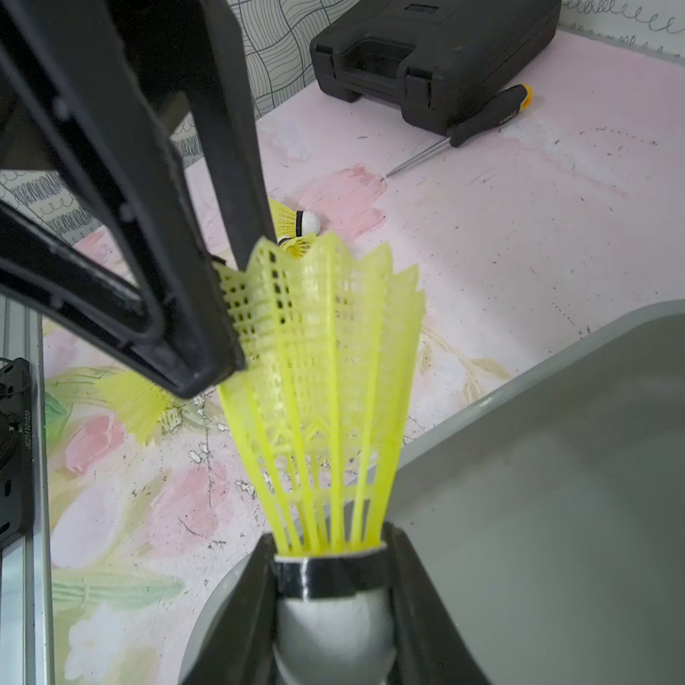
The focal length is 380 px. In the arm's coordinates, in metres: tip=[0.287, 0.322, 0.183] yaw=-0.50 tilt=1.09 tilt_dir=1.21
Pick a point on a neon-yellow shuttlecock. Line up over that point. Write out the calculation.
Neon-yellow shuttlecock: pixel (292, 438)
Going straight down, the gripper lands at: (329, 553)
Gap right in the image ≈ 0.000 m
Gap up in the image ≈ 0.016 m
Image right, in the arm's axes = (cos(yaw), sin(yaw)) = (cos(-0.50), sin(-0.50)) = (0.878, -0.479)
Image up, in the arm's axes = (-sin(yaw), cos(yaw)) = (0.479, 0.878)
Move = gap right · image right + gap up · image up = 0.000 · (0.878, -0.479) + 0.016 · (0.479, 0.878) = (0.008, 0.014) m
Goal = tip + move = (0.287, 0.322) + (0.008, 0.014) = (0.295, 0.336) m
Distance to move = √(0.008² + 0.014²) = 0.016 m
Lined up before moving (within 0.02 m)? 0.016 < 0.02, so yes
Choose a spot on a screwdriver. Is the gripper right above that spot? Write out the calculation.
Screwdriver: pixel (509, 101)
Going straight down, the gripper lands at: (329, 553)
Gap right in the image ≈ 0.152 m
Gap up in the image ≈ 0.386 m
Image right, in the arm's axes = (cos(yaw), sin(yaw)) = (cos(-0.50), sin(-0.50)) = (0.878, -0.479)
Image up, in the arm's axes = (-sin(yaw), cos(yaw)) = (0.479, 0.878)
Move = gap right · image right + gap up · image up = 0.152 · (0.878, -0.479) + 0.386 · (0.479, 0.878) = (0.318, 0.266) m
Goal = tip + move = (0.287, 0.322) + (0.318, 0.266) = (0.605, 0.588) m
Distance to move = √(0.318² + 0.266²) = 0.415 m
Lined up (within 0.02 m)? 0.415 ≥ 0.02, so no
